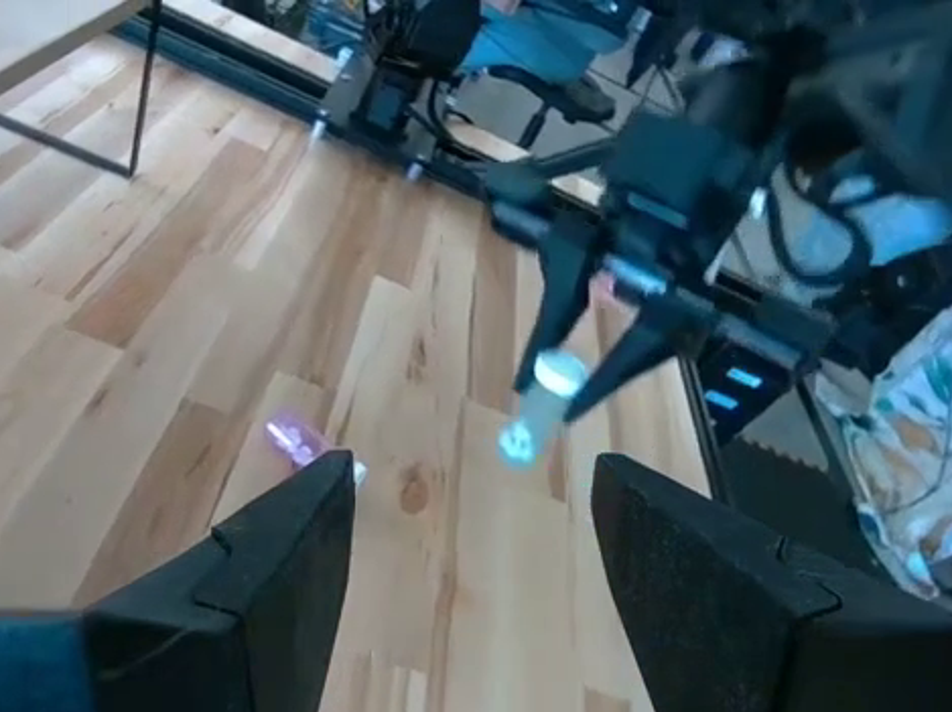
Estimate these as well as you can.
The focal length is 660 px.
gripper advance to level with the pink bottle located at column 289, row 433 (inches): 10.8
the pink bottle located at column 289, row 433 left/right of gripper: left
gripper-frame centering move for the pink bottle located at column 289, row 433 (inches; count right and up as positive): (-3.8, -4.7)
